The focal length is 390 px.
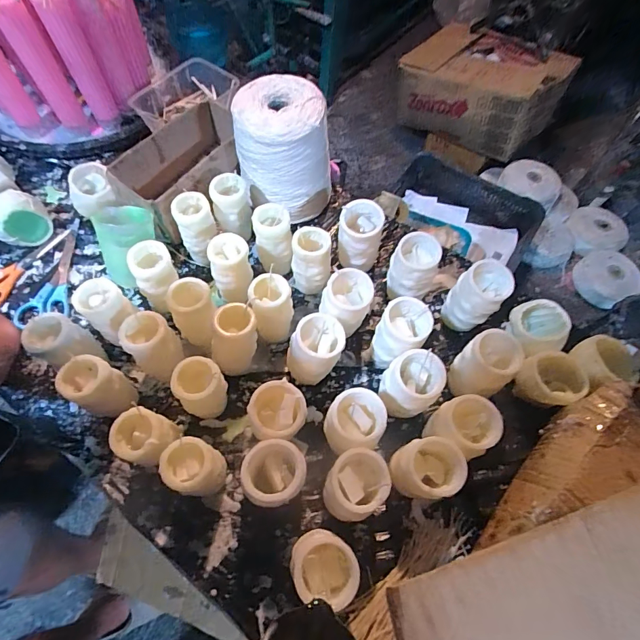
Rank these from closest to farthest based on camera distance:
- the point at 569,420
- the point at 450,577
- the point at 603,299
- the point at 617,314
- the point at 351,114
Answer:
1. the point at 450,577
2. the point at 569,420
3. the point at 617,314
4. the point at 603,299
5. the point at 351,114

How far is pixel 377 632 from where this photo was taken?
1.372ft

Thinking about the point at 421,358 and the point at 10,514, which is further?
the point at 10,514

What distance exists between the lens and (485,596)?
16.5 centimetres

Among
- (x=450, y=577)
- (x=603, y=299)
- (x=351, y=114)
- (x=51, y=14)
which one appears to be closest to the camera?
(x=450, y=577)

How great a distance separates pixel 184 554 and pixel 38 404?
27.5 centimetres

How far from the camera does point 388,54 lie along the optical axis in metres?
2.101

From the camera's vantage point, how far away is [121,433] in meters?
0.412

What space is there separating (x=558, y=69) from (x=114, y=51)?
1384 millimetres

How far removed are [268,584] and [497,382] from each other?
0.352 m

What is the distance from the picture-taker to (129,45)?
669mm

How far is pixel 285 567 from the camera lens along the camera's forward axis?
0.454 metres

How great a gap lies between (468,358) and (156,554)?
0.527 meters

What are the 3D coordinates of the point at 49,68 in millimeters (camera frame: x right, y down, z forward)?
(-427, -398, 619)

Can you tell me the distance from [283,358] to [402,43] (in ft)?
7.312

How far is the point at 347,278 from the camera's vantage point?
0.504 m

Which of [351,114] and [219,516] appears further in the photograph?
[351,114]

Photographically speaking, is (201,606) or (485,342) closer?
(485,342)

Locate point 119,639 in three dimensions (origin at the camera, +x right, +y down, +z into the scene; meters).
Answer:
(-0.501, 0.800, 0.980)

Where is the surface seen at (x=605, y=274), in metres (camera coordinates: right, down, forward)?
(1.034, -0.163, 1.417)

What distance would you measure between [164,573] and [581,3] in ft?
6.276

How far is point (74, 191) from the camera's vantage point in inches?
22.90

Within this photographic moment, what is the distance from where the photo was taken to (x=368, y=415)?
1.474ft
